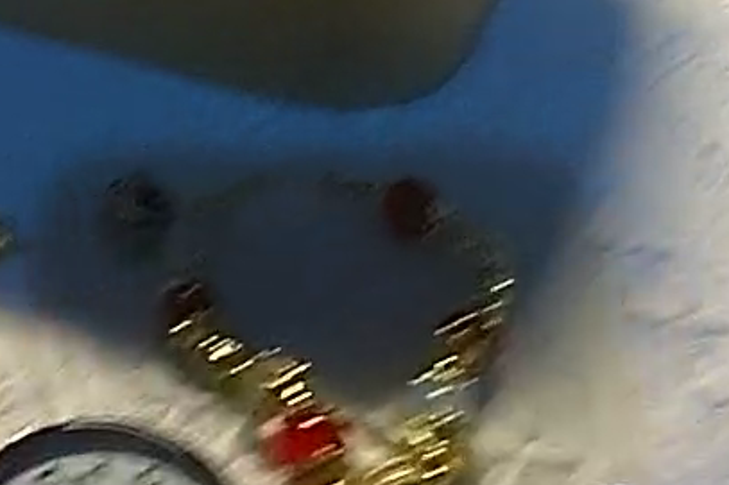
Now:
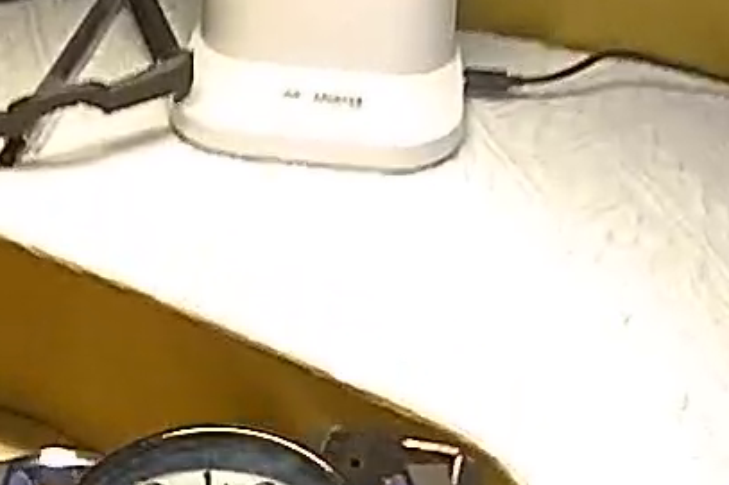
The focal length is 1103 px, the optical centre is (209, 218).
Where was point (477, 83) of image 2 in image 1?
out of view
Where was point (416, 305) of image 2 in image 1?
out of view
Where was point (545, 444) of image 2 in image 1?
out of view
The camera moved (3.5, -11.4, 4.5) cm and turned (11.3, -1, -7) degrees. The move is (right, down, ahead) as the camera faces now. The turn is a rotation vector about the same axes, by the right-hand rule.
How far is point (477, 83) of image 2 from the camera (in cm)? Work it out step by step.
Match in image 1: out of view, so can't triangulate
Depth by eye ≈ 39.8 cm
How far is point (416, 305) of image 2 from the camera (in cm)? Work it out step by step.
Match in image 1: out of view, so can't triangulate
Depth by eye ≈ 30.8 cm
